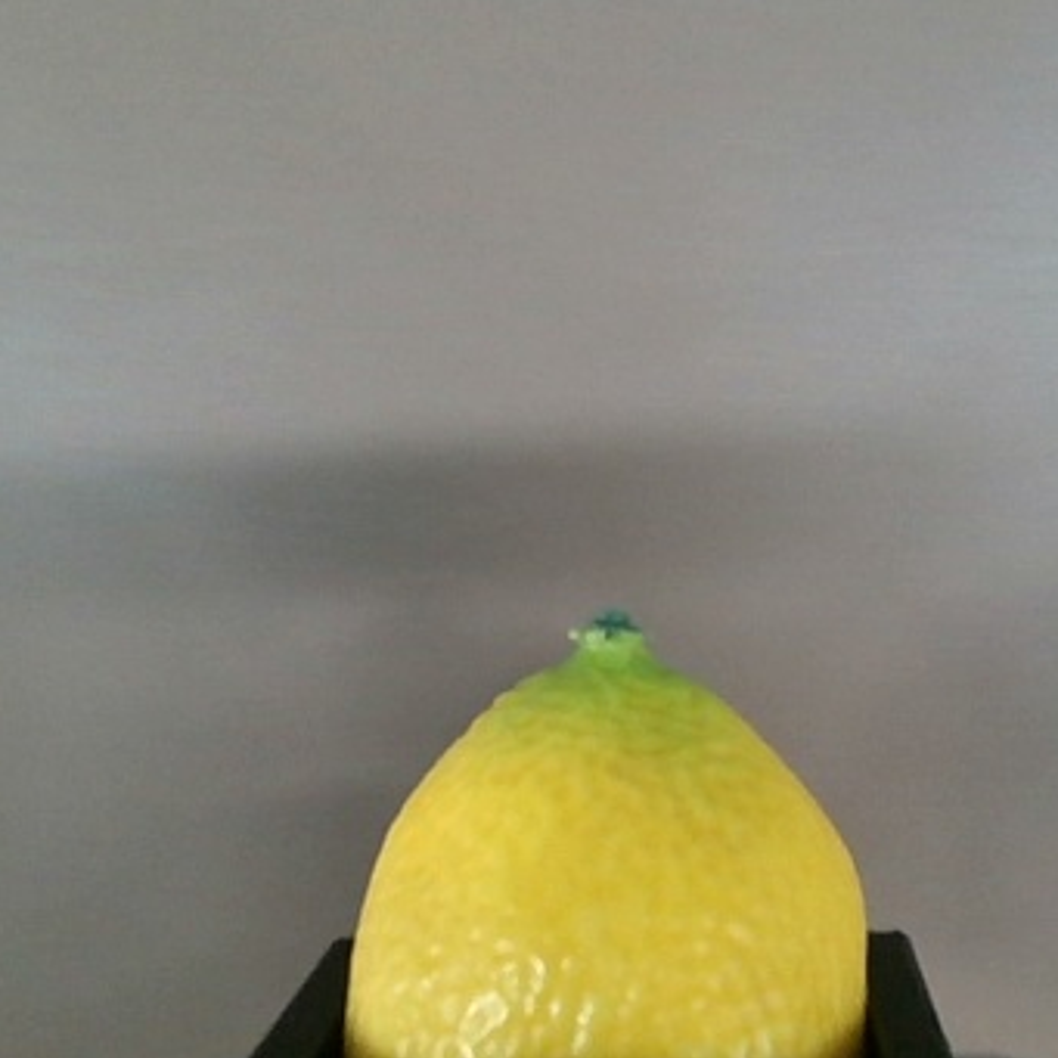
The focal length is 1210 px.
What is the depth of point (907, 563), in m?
0.24
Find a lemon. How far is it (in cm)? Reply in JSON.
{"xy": [606, 988], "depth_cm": 10.3}
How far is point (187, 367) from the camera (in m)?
0.25
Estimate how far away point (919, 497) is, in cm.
24.0
